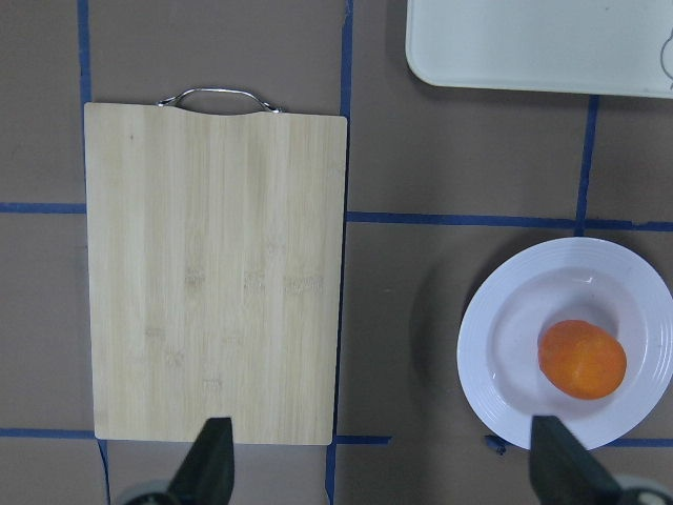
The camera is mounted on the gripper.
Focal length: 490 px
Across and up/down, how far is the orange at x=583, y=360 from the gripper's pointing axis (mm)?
You'd move 205mm to the right and 69mm down.

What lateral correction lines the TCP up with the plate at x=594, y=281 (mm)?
238mm to the right, roughly.

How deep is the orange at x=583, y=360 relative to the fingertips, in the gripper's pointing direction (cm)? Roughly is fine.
27cm.

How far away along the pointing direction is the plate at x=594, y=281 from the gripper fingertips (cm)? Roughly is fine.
Looks like 33cm.

